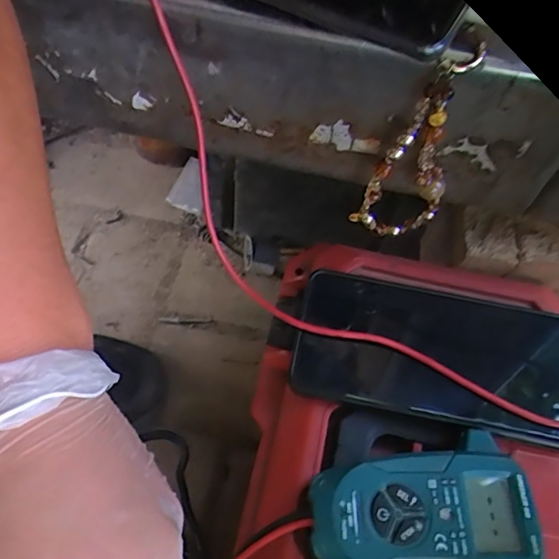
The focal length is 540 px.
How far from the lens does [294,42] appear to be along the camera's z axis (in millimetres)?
254

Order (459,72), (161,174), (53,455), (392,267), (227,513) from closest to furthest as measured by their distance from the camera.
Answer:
(53,455)
(459,72)
(392,267)
(227,513)
(161,174)

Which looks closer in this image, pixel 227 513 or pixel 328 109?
pixel 328 109

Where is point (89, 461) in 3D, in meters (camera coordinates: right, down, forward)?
(-0.061, 0.059, 0.174)

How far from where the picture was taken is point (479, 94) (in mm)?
266

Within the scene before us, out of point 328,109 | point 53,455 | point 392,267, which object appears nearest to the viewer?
point 53,455

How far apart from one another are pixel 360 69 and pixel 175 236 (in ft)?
1.115

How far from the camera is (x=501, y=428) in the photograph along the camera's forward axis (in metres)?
0.291

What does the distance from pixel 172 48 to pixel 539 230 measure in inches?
10.11

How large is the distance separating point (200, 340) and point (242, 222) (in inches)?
5.08

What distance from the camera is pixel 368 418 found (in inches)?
11.78

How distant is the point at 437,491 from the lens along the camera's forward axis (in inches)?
10.23

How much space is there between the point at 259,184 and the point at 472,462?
0.290 m

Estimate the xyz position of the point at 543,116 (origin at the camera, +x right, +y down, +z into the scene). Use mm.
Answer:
(134, -83, 273)

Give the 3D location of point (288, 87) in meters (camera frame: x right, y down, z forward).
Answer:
(0.005, -0.100, 0.278)

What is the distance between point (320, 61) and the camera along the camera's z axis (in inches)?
9.96

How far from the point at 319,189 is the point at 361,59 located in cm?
21.0

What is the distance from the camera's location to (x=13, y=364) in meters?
0.172

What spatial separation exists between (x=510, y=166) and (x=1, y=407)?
0.277 metres

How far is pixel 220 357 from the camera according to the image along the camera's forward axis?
49.6 centimetres

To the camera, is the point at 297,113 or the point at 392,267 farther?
the point at 392,267

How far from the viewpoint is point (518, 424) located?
29.1 cm

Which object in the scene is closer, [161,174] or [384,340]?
[384,340]
